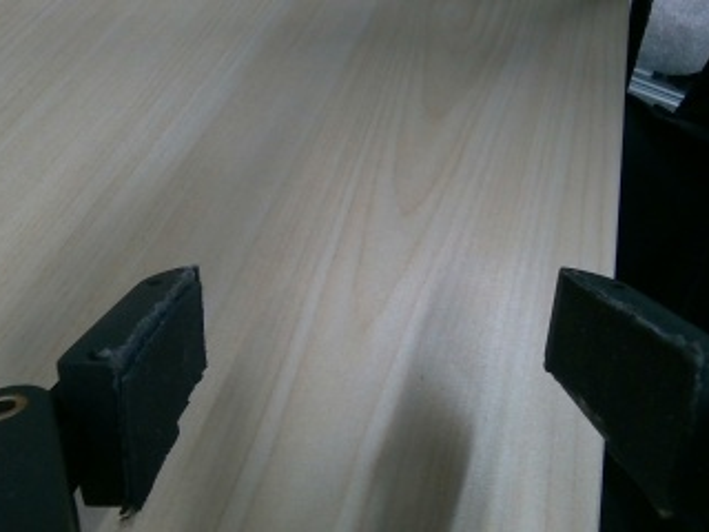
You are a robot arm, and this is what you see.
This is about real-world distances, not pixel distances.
Estimate the distance that separates the point at (311,333) and the point at (610,426). A rough figure will do.
Answer: 0.07 m
Which is nearer to us in this shot, the point at (610,426) or the point at (145,100)?
Answer: the point at (610,426)
How far are the point at (9,91) and the point at (523,320) from each other? A rough figure will do.
Answer: 0.17 m
Give me the range from the camera to the point at (311,333). A rough figure will do.
Answer: 0.13 m
Determine whether the point at (9,91) is located at a distance greater than 0.3 m from the camera. Reply YES or NO.
Answer: NO
Please report the distance between the lens and the point at (249,27). A rough figure will do.
Answer: 0.18 m
